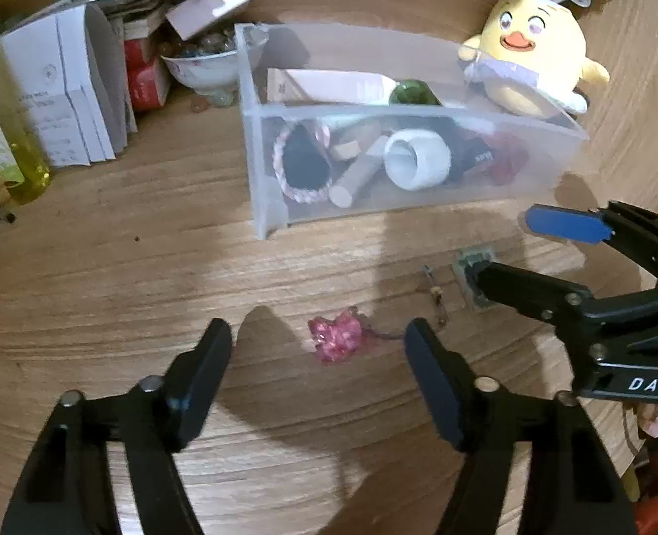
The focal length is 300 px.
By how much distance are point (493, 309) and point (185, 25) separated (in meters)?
0.316

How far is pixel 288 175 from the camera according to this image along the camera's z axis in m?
0.132

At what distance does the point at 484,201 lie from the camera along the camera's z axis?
0.665 feet

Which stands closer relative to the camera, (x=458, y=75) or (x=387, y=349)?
(x=387, y=349)

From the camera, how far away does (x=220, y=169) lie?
190 millimetres

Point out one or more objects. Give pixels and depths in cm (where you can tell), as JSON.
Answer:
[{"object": "small chain", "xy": [435, 292]}, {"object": "pink crumpled trinket", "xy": [336, 336], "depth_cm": 13.4}, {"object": "white roll", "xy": [418, 159], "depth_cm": 14.6}, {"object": "bowl", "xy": [205, 67], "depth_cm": 20.0}, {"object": "clear plastic bin", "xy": [265, 164]}, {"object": "small square green-edged case", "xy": [467, 267], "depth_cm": 16.1}]

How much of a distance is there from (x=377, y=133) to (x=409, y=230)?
0.071 meters

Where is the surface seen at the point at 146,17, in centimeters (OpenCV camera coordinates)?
(-14.3, -19.3, 14.3)

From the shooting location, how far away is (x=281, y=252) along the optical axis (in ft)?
0.525

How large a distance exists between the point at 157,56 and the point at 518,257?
32.8 cm

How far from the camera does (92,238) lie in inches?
5.86

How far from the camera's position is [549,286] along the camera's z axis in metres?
0.099

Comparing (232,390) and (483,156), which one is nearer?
(232,390)

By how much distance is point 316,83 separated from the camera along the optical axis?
227 mm

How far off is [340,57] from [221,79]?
0.351 feet

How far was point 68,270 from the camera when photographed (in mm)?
135

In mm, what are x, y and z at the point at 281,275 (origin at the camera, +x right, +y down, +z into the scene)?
(-24, 4, 152)

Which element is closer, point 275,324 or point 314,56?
point 275,324
